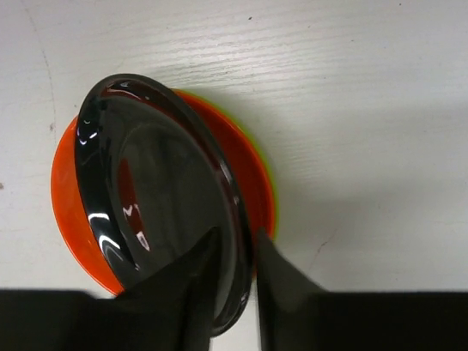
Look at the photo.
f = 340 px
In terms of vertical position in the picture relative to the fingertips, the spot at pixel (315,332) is further down.
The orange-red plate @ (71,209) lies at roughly 9 in from the camera.
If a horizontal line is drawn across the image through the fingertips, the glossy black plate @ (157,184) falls above it.
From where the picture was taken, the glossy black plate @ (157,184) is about 7 in away.
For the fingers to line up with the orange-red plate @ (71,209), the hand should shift 5 in to the left.
